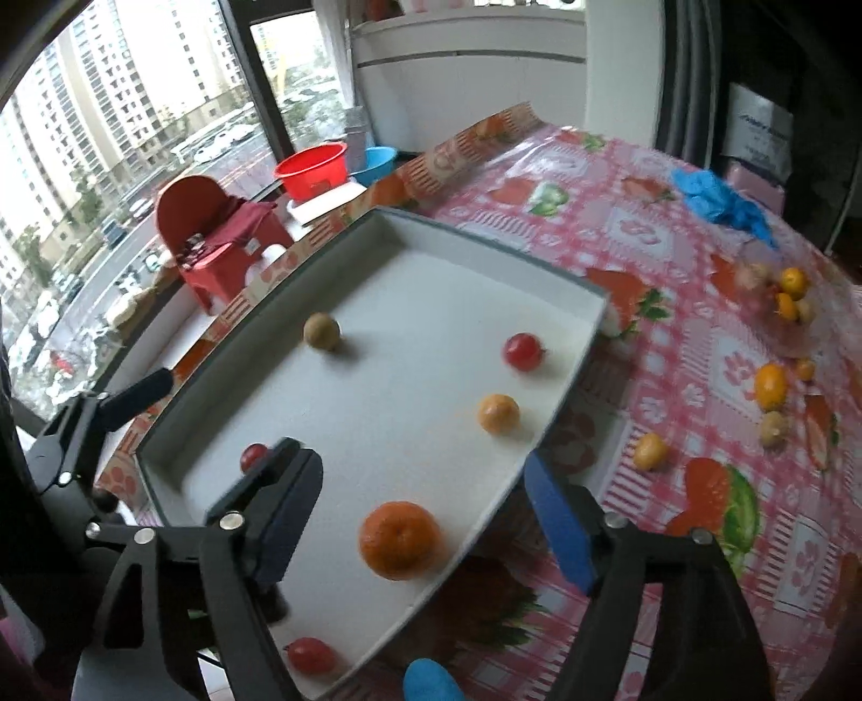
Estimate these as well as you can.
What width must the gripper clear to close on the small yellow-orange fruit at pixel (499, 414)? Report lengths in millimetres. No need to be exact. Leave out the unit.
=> 21
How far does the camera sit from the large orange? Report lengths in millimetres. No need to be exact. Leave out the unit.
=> 116
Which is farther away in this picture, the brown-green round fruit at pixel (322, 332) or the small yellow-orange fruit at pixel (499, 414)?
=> brown-green round fruit
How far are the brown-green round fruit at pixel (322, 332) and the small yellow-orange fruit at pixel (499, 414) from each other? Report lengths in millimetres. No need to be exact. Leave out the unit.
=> 112
